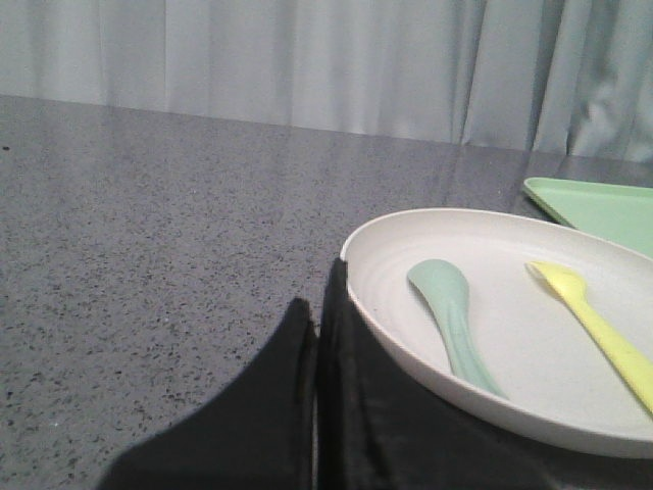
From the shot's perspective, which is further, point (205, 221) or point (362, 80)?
point (362, 80)

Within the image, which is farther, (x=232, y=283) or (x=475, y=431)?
(x=232, y=283)

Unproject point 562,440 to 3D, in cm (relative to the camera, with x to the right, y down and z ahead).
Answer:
(9.2, 8.5, 19.8)

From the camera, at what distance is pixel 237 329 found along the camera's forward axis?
10.60 inches

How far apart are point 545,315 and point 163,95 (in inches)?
24.10

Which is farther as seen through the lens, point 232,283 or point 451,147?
point 451,147

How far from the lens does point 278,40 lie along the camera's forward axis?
2.332 feet

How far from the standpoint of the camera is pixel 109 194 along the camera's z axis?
427 millimetres

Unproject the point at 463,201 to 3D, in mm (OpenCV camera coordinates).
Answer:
(141, -21, 516)

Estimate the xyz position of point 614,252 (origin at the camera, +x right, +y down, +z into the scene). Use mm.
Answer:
(209, 22, 366)

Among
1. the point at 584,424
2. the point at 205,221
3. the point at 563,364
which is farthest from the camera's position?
the point at 205,221

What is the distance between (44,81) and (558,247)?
0.708 m

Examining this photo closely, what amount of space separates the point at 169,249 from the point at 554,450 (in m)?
0.256

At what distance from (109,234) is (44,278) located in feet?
0.221

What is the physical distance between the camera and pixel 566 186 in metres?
0.572

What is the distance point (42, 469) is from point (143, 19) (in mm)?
647

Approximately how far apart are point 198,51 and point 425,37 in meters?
0.324

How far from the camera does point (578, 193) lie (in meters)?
0.570

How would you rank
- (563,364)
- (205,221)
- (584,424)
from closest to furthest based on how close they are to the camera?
(584,424)
(563,364)
(205,221)

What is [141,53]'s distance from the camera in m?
0.710

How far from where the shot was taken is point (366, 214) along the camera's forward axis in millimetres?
452

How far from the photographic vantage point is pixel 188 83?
2.388 feet

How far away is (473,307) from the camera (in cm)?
31.5
